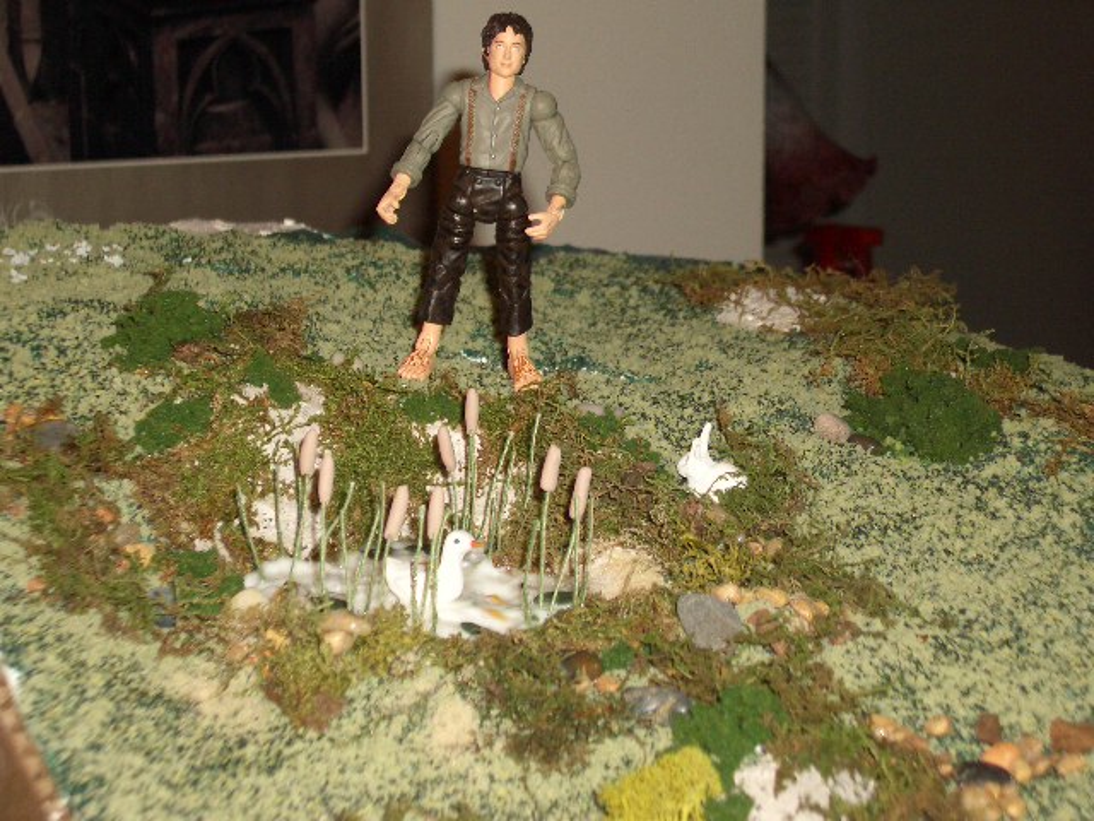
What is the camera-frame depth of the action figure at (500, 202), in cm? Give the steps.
Opposite edges: (500, 11), (426, 379)
Actual size across the view ≈ 11.9 cm
Size in the image = √((500 − 426)² + (379 − 11)²) = 375 px
Focal length ≈ 2330 px
Depth = focal length × actual size / size in the image = 2330 × 11.9 / 375 = 73.9 cm
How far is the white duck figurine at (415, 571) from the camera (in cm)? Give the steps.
Opposite edges: (387, 584), (481, 546)
Actual size across the view ≈ 2.6 cm
Size in the image = √((481 − 387)² + (584 − 546)²) = 101 px
Depth = focal length × actual size / size in the image = 2330 × 2.6 / 101 = 60.0 cm
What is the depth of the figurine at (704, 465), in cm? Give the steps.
Opposite edges: (703, 425), (744, 487)
Actual size across the view ≈ 2.2 cm
Size in the image = √((744 − 703)² + (487 − 425)²) = 74 px
Depth = focal length × actual size / size in the image = 2330 × 2.2 / 74 = 69.3 cm
